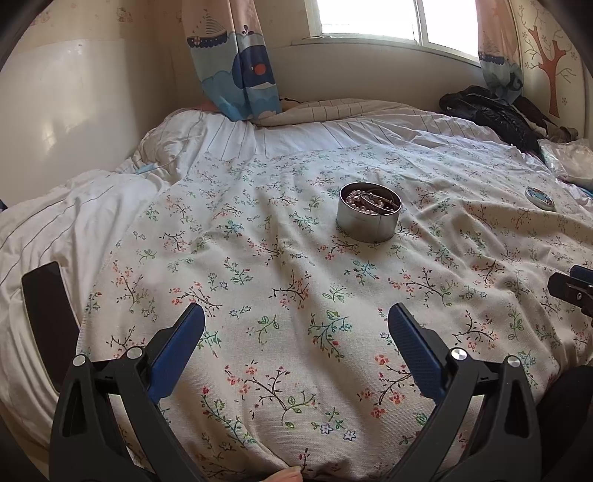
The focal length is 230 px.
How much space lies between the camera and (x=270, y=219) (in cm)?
37.6

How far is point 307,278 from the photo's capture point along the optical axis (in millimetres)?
248

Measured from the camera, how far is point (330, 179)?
464 mm

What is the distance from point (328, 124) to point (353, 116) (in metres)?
0.146

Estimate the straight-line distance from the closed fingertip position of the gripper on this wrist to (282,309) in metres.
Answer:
0.119

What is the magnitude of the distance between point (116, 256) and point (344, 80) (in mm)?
1207

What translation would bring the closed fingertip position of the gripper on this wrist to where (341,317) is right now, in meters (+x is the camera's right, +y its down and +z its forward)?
(0.044, 0.035, 0.068)

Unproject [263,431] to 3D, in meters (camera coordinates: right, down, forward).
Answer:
(-0.023, 0.143, 0.127)

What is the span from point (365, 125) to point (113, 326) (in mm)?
928

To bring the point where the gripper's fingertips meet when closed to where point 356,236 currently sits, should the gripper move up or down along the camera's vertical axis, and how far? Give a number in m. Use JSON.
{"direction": "up", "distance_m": 0.042}

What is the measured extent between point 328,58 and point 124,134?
3.307ft

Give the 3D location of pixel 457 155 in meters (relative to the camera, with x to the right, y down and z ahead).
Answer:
(0.513, -0.269, 0.547)

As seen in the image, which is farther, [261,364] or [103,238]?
[103,238]

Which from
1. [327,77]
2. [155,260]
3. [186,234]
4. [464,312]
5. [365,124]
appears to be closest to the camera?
[464,312]

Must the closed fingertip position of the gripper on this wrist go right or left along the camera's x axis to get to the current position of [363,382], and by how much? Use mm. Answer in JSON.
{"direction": "right", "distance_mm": 53}

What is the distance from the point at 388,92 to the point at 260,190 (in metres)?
1.019

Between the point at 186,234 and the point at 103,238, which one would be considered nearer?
the point at 103,238

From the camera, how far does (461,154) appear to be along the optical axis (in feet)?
1.772

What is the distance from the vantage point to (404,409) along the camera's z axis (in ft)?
0.398

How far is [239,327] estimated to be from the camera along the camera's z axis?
8.71 inches

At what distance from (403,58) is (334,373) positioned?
1407 millimetres

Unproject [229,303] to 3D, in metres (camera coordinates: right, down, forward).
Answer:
(-0.074, 0.071, 0.250)

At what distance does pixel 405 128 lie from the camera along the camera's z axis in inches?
27.60

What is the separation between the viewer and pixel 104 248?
24.0cm

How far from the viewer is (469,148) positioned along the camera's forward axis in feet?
1.906

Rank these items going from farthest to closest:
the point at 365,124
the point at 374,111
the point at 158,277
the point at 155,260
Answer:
the point at 374,111, the point at 365,124, the point at 155,260, the point at 158,277
